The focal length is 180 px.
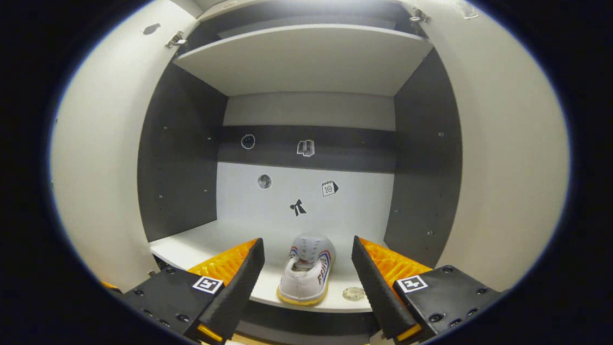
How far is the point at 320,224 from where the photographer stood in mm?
408

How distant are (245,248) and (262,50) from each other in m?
0.34

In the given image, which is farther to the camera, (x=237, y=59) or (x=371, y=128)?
(x=371, y=128)

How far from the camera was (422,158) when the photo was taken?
0.25 metres

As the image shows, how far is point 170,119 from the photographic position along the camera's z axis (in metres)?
0.25

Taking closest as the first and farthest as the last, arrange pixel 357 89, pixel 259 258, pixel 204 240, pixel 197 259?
pixel 259 258
pixel 197 259
pixel 204 240
pixel 357 89

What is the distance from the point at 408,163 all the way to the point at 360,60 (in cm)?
24.8

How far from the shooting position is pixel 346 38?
0.624ft

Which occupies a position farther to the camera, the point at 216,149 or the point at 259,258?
the point at 216,149

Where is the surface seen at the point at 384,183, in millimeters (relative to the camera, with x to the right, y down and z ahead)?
(186, 32, 388)

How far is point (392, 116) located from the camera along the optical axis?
0.38m

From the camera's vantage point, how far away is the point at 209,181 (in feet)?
1.38

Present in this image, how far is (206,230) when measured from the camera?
14.48 inches

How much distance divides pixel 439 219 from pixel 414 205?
9.1cm

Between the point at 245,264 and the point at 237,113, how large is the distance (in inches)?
17.87

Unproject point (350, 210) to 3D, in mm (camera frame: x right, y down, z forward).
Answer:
(106, 104, 398)

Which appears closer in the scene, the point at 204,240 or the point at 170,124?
the point at 170,124

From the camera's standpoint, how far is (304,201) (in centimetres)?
41.3

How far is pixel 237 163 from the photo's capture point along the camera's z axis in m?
0.44

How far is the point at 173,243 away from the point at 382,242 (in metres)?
0.49

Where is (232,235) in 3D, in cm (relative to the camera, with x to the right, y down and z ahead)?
(-18.4, 17.6, 37.6)

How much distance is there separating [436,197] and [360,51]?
0.962ft

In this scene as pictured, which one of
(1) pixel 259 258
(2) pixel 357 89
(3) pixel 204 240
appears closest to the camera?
(1) pixel 259 258
